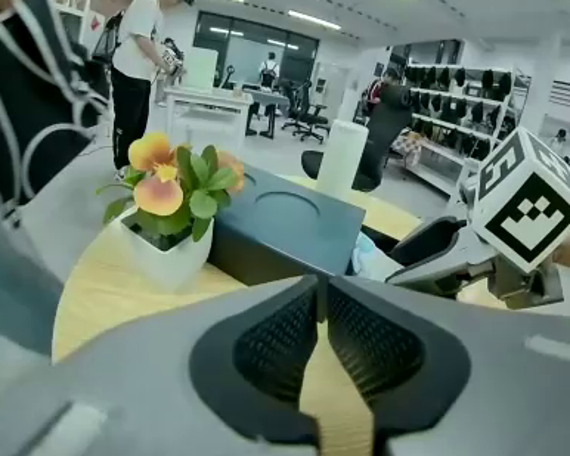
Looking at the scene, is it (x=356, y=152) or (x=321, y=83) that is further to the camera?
(x=321, y=83)

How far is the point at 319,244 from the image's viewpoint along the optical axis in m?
0.225

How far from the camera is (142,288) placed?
8.61 inches

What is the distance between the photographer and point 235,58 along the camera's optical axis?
3936mm

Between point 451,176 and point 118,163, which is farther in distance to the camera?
point 451,176

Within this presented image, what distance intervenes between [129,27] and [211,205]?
1786 mm

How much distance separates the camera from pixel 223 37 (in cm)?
372.2

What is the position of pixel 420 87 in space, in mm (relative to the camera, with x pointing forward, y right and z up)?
(2696, 2179, 2188)

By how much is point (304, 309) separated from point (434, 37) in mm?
4932

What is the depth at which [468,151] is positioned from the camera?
216.1 cm

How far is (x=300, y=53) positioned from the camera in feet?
12.633

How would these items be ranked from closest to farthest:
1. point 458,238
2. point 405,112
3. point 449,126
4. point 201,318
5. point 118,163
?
point 201,318, point 458,238, point 405,112, point 118,163, point 449,126

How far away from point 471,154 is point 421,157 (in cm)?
91.6

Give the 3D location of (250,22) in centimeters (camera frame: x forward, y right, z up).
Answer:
(356.2, -93.5, 436.9)

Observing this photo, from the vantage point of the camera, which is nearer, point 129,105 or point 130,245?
point 130,245

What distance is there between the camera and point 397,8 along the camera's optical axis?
223.4cm

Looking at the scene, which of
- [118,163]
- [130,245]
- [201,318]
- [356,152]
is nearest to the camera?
[201,318]

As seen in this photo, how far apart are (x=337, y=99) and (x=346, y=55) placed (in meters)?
1.144

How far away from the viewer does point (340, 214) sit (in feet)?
0.916

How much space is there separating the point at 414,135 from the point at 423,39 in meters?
2.196

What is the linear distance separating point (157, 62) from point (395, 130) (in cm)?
176.1

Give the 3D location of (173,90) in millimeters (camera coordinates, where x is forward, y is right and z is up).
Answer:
(1234, -774, 858)

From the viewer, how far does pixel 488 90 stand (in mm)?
1672
